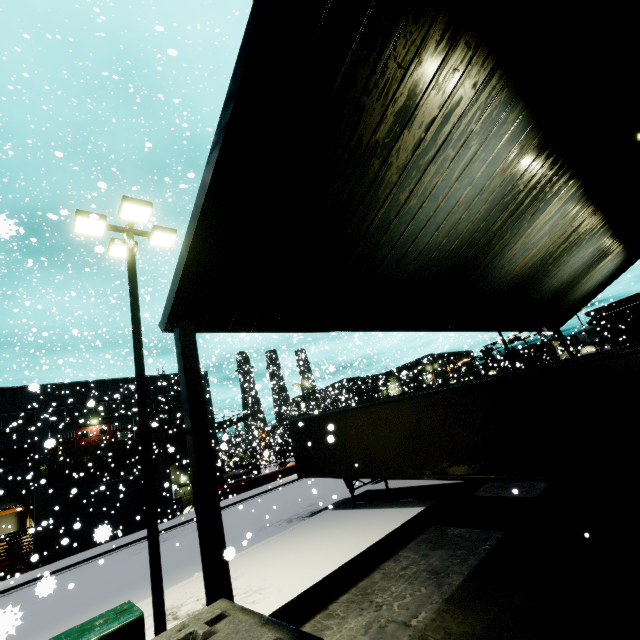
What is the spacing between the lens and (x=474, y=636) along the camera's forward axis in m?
5.46

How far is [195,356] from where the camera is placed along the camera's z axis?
5.03 meters

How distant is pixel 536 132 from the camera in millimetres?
6223

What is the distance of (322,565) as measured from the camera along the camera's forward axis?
8273 mm

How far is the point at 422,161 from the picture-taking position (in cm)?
532

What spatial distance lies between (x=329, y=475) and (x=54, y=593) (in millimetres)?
13706

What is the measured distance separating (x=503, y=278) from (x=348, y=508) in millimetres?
10831

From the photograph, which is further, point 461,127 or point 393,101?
point 461,127

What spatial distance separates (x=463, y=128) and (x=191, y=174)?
6.55m

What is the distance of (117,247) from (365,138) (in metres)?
8.20

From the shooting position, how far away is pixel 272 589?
770 centimetres

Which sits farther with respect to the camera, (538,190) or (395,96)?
(538,190)

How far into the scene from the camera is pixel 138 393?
739 cm

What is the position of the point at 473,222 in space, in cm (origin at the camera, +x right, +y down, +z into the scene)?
(352, -223, 733)

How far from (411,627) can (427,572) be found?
1.95 metres

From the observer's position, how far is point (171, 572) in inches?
494

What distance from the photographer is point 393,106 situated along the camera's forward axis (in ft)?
14.4

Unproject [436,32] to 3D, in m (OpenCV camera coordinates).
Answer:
(1.45, -3.58, 3.98)

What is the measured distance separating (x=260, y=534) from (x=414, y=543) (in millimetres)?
8103

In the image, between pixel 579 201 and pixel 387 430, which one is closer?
pixel 579 201

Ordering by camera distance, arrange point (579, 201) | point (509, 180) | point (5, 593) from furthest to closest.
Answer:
1. point (5, 593)
2. point (579, 201)
3. point (509, 180)

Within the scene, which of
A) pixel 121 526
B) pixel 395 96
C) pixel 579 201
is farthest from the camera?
pixel 121 526

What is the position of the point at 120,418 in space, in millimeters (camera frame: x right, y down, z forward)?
(-21567, 10648, 34594)
